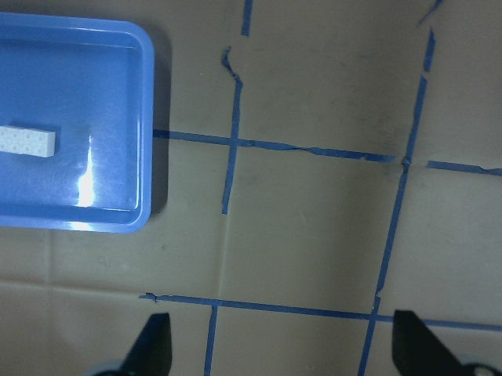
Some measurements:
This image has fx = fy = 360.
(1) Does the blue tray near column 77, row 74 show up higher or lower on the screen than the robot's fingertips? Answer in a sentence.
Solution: In the picture, the blue tray near column 77, row 74 appears higher than the robot's fingertips.
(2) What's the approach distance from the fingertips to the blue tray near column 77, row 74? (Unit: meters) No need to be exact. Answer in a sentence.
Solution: The fingertips would draw even with the blue tray near column 77, row 74 after a forward move of 0.33m.
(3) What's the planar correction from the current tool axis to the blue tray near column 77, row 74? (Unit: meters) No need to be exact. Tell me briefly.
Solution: Move 0.24m to the left and 0.17m up.
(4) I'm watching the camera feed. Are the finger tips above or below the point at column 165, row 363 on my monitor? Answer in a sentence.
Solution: The finger tips appear above the point at column 165, row 363 in the picture.
